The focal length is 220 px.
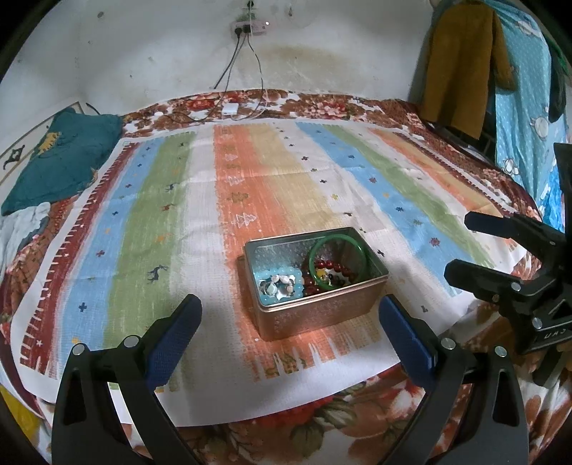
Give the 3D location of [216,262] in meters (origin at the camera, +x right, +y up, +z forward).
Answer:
(-0.104, -0.037, 0.299)

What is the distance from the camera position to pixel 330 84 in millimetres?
1040

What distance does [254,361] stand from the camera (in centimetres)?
20.3

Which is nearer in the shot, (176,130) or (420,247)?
(420,247)

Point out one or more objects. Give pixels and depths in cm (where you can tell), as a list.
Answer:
- teal pillow [60,157]
- green bangle [338,263]
- light blue bead bracelet [276,286]
- open metal tin [323,314]: 21.7 cm
- floral bedspread [321,411]: 17.0 cm
- striped cloth [149,222]: 34.5 cm

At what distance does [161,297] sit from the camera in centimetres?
24.3

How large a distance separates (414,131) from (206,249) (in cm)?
123.4

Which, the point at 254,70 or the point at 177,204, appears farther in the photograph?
the point at 254,70

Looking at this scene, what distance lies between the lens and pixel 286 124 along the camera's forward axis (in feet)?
2.57

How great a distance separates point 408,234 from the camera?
37.4cm

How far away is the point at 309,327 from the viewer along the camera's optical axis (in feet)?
0.75

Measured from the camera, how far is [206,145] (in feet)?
1.97

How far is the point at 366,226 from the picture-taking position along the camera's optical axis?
0.38 meters

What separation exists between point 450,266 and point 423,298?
0.19 meters

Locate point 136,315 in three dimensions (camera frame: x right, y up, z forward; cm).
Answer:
(-19.6, -10.1, 21.7)

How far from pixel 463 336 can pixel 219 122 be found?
96.5cm

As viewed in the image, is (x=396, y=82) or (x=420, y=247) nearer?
(x=420, y=247)

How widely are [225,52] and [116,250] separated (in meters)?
1.06
